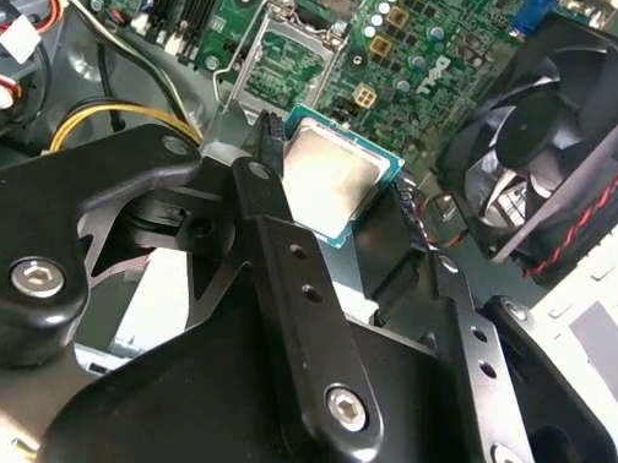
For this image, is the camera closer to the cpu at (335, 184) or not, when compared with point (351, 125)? Yep
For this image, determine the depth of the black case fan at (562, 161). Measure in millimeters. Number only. 196
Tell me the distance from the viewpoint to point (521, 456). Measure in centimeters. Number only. 7.4
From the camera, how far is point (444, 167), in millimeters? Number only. 260
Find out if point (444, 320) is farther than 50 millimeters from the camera Yep
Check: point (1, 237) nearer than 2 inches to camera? Nope
